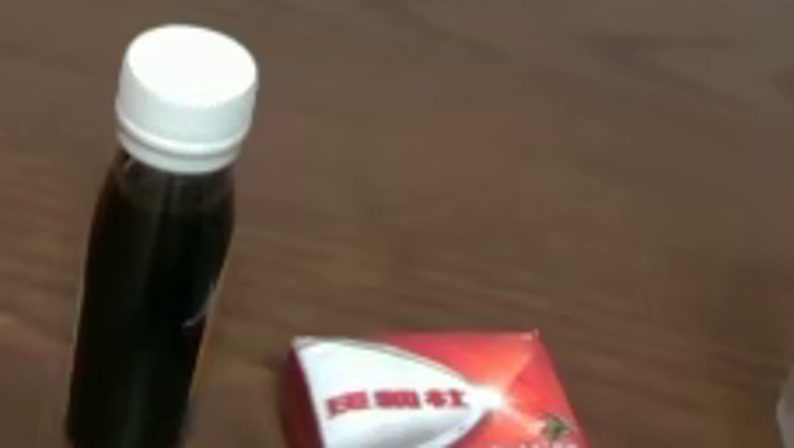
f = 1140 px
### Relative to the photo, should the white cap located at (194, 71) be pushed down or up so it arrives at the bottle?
down

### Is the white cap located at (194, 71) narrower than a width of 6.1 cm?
yes

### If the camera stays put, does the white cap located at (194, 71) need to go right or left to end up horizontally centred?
right

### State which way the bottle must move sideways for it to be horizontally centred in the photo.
right

